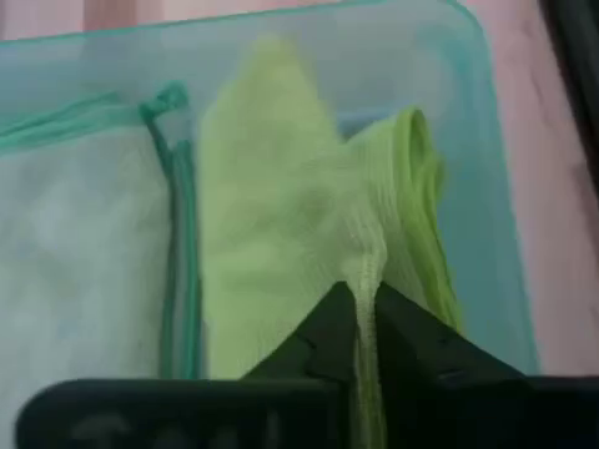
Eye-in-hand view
The distance separating the lime towel @ column 278, row 237 from the fingertips is 1.1 in.
The depth of the sage towel @ column 44, row 275 is 5.6 in.
